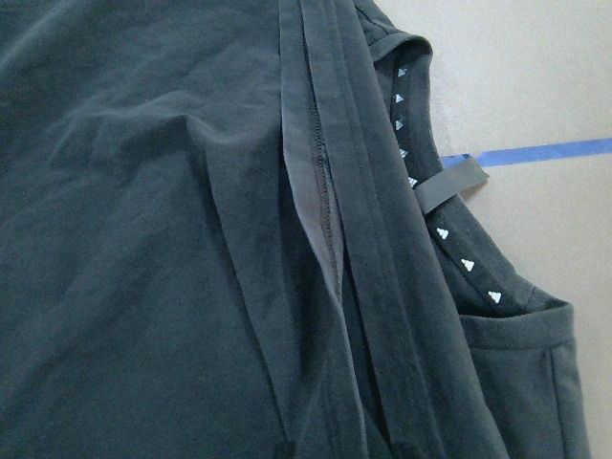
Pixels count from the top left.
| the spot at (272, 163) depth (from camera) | 24.6 cm |
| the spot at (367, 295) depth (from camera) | 21.5 cm |
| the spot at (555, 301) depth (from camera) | 21.2 cm |
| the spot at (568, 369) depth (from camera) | 19.9 cm |
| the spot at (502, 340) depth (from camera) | 20.3 cm |
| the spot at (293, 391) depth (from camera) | 20.0 cm |
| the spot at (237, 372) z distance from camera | 20.7 cm |
